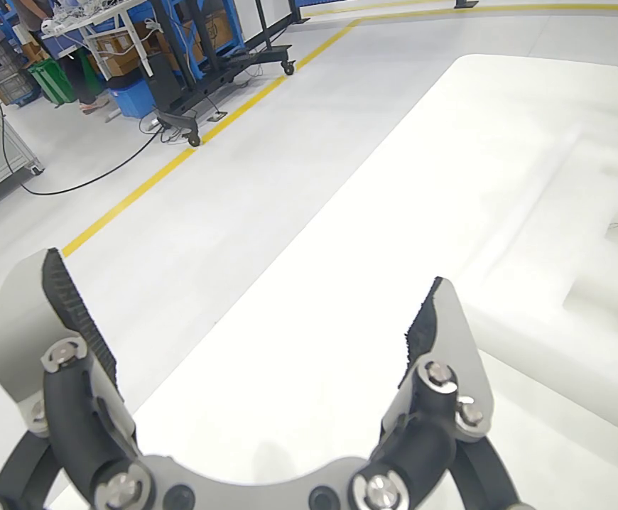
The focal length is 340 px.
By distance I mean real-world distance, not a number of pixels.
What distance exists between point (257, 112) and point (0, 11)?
403.4 cm

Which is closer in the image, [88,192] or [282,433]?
[282,433]

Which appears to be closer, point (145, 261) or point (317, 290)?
point (317, 290)

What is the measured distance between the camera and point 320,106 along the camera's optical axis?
79.47 inches

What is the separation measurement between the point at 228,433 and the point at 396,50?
2.644 meters

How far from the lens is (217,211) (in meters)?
1.515

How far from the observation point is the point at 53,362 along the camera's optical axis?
76 millimetres

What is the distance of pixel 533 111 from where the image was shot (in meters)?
0.497

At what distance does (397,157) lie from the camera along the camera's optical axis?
487 mm

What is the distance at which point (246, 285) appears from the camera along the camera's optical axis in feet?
3.915

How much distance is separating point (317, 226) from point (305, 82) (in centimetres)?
219.9

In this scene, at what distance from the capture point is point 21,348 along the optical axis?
0.077m

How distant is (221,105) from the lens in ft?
7.686

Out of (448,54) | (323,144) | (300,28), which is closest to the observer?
(323,144)

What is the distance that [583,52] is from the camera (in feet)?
6.016

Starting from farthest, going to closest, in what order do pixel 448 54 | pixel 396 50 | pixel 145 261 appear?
pixel 396 50 → pixel 448 54 → pixel 145 261

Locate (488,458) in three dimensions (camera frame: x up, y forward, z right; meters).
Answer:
(-0.050, 0.086, 0.044)

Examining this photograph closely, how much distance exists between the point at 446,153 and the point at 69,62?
363.1 cm

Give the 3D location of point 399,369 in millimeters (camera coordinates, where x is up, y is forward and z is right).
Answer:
(-94, 291, 74)

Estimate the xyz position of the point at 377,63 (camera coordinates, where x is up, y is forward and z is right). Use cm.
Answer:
(122.3, 225.3, 43.6)

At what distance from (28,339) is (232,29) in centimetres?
338.3

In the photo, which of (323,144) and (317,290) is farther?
(323,144)

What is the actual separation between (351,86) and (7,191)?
8.299 feet
